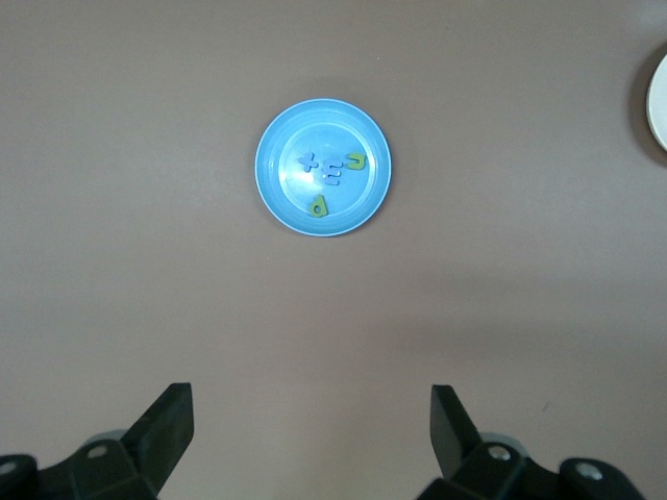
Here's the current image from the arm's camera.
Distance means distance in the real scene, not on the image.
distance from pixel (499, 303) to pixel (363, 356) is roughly 9.0 inches
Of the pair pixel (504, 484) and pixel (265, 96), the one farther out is pixel (265, 96).
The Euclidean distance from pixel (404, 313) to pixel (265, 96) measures 15.5 inches.
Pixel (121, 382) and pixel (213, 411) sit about 6.2 inches from each other.
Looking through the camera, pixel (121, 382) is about 25.7 inches away.
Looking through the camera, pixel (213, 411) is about 25.7 inches away.
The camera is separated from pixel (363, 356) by 25.1 inches.
